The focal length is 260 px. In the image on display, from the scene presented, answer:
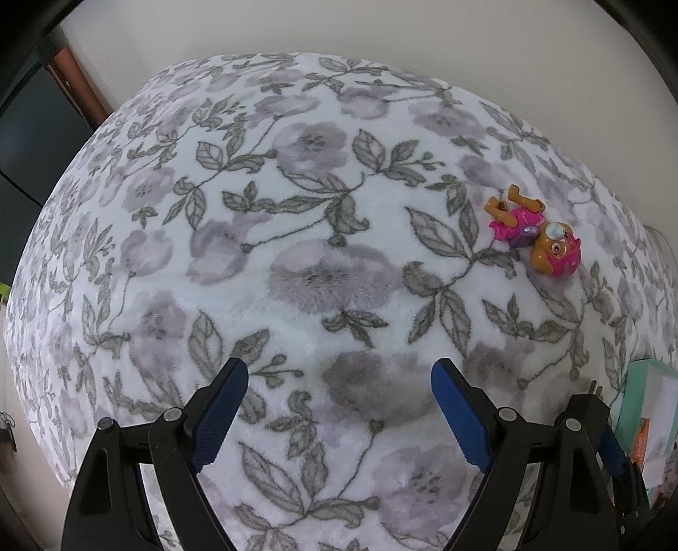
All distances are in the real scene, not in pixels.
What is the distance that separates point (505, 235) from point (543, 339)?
0.267 feet

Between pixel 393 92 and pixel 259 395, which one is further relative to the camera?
pixel 393 92

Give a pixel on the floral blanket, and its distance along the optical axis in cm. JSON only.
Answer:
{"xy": [296, 276], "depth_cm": 16.2}

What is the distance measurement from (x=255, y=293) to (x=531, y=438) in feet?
0.526

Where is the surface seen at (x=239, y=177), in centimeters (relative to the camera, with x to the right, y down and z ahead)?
(-8.1, -9.4, 18.9)

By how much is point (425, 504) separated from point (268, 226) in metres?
0.218

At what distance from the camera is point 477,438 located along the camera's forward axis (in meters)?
0.065

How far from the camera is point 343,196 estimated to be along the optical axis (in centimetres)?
17.8

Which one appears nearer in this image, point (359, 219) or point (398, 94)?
point (359, 219)

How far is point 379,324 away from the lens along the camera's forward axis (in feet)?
0.500

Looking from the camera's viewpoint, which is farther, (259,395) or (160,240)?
(160,240)

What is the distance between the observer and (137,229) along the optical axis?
183 mm

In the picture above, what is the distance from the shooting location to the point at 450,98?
0.212 m

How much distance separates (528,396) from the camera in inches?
5.24

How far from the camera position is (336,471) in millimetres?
129

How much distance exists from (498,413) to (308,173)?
0.630 feet

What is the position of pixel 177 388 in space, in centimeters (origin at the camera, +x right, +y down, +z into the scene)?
(-11.0, 6.6, 14.5)

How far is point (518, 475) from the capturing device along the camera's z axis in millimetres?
41
